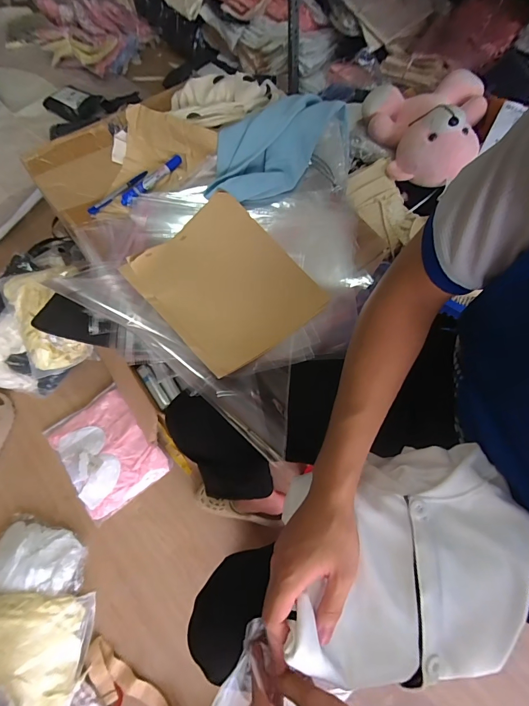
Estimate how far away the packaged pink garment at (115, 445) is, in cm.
103.5
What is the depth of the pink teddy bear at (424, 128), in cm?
74.0
